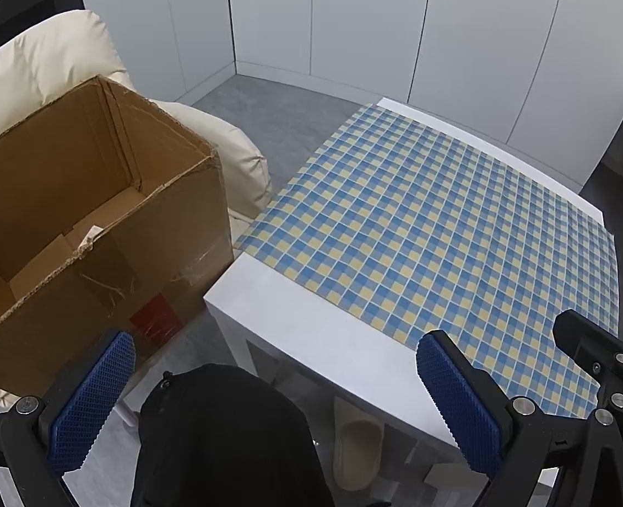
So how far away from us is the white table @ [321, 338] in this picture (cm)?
35.8

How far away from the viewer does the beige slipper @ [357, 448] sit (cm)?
64.1

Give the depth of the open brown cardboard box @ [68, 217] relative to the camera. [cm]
43.1

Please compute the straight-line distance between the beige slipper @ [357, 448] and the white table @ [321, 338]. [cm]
44.6

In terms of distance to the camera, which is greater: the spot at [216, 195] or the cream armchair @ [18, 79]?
cream armchair @ [18, 79]

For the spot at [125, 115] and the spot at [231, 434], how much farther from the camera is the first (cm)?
16.6

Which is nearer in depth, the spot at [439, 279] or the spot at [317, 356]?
spot at [317, 356]

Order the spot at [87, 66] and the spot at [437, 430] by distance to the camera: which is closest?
spot at [437, 430]

